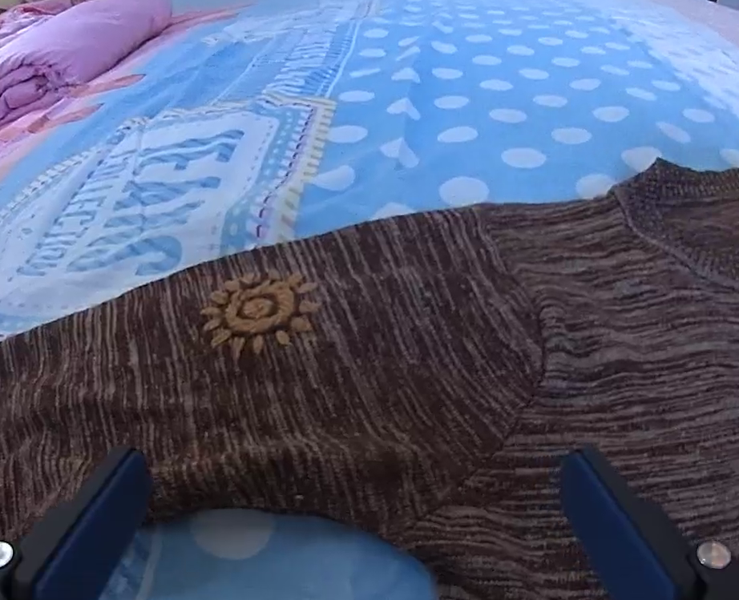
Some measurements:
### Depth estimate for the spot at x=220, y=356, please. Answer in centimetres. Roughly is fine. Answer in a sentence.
The camera sees the spot at x=220, y=356 at a depth of 20 cm.

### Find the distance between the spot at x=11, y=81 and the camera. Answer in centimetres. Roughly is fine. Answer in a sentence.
Along the camera's viewing axis, the spot at x=11, y=81 is 62 cm out.

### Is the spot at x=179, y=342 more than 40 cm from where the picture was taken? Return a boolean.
False

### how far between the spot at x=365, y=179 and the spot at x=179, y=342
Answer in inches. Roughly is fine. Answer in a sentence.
The spot at x=365, y=179 and the spot at x=179, y=342 are 6 in apart.

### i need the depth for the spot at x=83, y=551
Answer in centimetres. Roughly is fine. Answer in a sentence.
Relative to the camera, the spot at x=83, y=551 sits at a depth of 7 cm.

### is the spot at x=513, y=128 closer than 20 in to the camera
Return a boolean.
True

